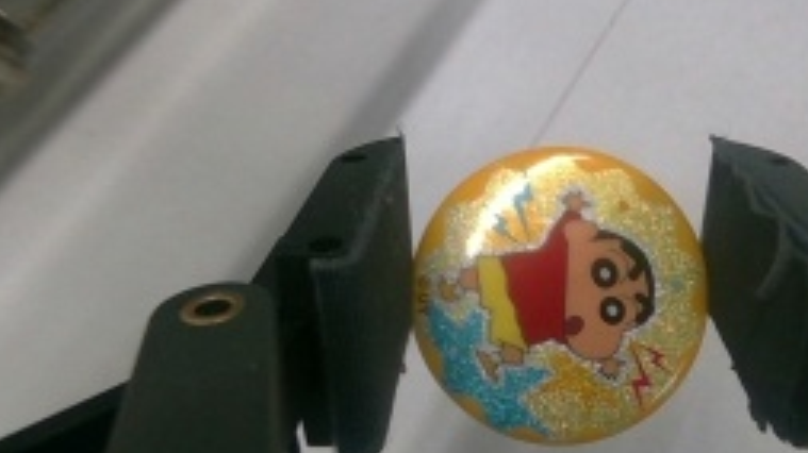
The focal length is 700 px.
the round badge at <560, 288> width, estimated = 3.8 cm
